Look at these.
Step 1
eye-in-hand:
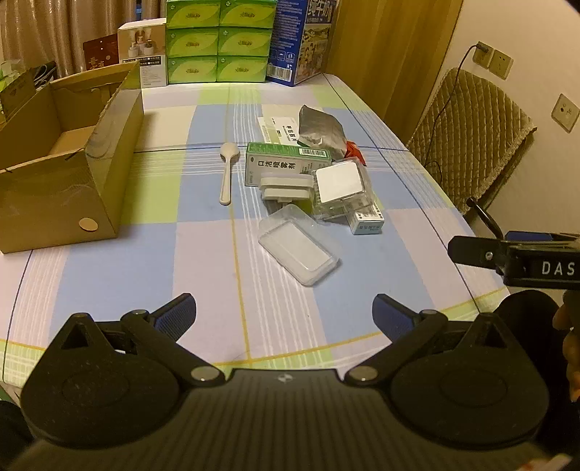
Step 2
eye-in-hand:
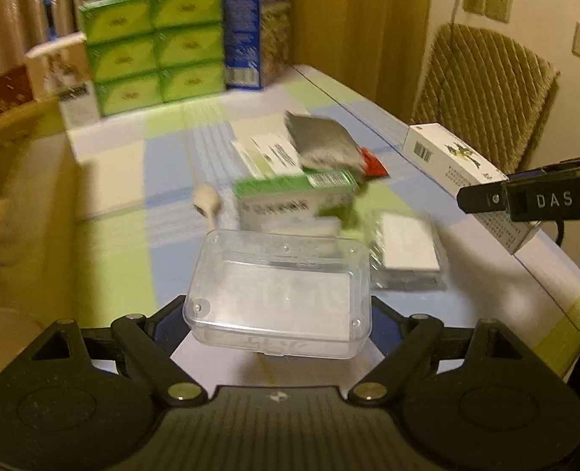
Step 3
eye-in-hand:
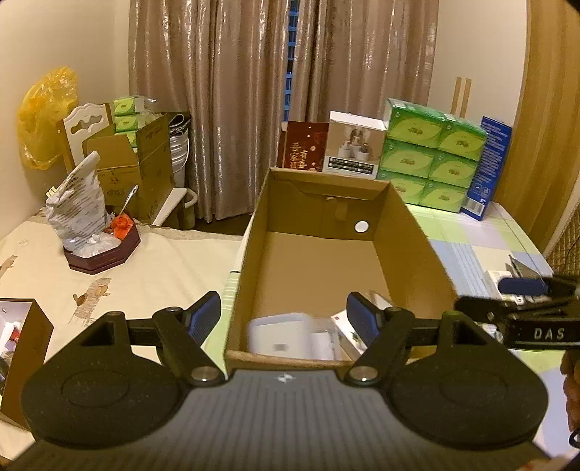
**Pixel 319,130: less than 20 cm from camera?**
No

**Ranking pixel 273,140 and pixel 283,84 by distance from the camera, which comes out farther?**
Pixel 273,140

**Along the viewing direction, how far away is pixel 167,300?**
67.0 cm

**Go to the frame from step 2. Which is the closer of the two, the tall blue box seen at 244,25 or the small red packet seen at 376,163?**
The small red packet

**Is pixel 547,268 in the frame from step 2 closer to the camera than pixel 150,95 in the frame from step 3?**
Yes

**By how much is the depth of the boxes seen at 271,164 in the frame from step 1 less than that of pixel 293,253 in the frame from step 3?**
10.6 cm

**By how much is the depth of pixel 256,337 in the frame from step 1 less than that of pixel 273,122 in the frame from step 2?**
26.4 cm

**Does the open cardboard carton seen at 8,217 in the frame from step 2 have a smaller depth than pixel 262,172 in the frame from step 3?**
Yes

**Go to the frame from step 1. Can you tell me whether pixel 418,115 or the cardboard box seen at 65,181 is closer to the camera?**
The cardboard box seen at 65,181

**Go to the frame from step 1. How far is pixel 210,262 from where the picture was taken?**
29.0 cm

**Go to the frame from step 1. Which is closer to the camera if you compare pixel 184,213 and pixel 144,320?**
Pixel 144,320

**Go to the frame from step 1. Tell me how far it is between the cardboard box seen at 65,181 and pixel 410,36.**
106.2 cm

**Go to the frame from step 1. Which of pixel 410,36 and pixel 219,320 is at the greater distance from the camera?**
Pixel 410,36

